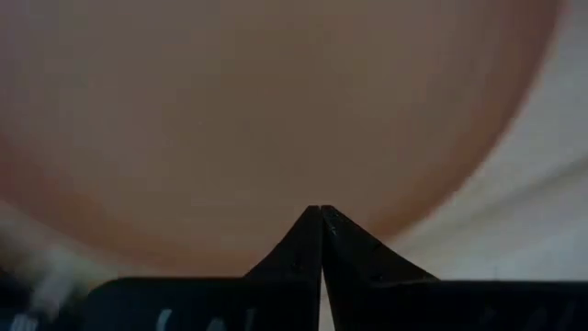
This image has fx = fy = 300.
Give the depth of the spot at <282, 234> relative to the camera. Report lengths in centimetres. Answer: The camera is 13.8 centimetres from the spot at <282, 234>.
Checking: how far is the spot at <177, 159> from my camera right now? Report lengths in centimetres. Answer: The depth is 11.6 centimetres.
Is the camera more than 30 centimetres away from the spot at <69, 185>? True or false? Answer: False.
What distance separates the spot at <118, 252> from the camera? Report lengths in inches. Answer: Maybe 5.2 inches.
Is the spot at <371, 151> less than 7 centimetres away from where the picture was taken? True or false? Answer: False.
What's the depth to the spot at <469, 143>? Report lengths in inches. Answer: Approximately 5.0 inches.
